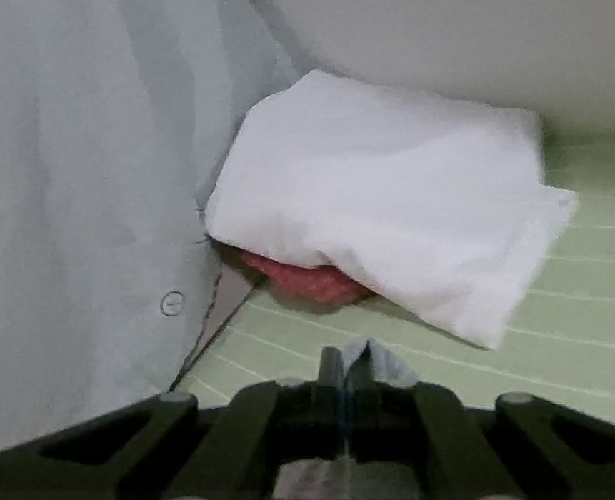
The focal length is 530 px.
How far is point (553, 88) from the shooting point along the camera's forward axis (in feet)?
1.54

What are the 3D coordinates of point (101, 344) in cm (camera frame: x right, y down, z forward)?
(-21.8, 10.0, 52.9)

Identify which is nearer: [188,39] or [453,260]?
[453,260]

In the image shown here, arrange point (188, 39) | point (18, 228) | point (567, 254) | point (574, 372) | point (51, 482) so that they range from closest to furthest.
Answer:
1. point (51, 482)
2. point (574, 372)
3. point (567, 254)
4. point (18, 228)
5. point (188, 39)

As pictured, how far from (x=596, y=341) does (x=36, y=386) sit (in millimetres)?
501

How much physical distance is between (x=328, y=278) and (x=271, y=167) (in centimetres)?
13.5

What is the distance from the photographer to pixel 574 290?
1.186 ft

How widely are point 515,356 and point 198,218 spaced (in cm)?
36.9

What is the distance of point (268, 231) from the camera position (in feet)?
1.72

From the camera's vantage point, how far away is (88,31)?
0.47 m

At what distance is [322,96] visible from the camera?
0.61m

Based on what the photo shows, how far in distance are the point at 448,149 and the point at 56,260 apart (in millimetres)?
389

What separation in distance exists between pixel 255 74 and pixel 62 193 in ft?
0.91

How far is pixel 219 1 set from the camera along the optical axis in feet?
1.90

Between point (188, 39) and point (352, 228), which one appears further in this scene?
point (188, 39)

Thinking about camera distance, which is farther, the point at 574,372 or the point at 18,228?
the point at 18,228

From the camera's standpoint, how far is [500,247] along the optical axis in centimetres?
39.8

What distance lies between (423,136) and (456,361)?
0.22 m

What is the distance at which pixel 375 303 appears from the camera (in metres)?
0.50

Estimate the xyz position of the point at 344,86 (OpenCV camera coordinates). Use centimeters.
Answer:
(4.3, -19.3, 61.5)

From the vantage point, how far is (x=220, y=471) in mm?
66

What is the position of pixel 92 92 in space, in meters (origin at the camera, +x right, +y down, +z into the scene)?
(-0.217, -0.153, 0.488)

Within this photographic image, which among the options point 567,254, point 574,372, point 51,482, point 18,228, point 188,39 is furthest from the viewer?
point 188,39
